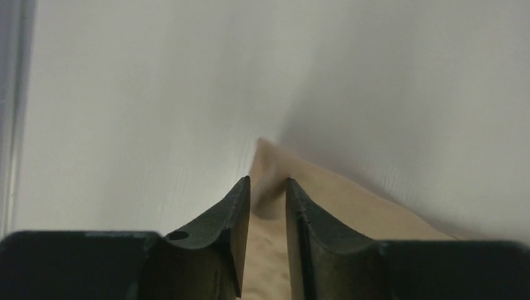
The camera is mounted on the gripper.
> How far must the arm move sideways so the gripper is aligned with the tan cloth seen at x=372, y=215? In cm, please. A rough figure will do.
9 to the right
> Tell me whether the jaws would still fall short of the tan cloth seen at x=372, y=215 once pushed 6 cm along their axis.
No
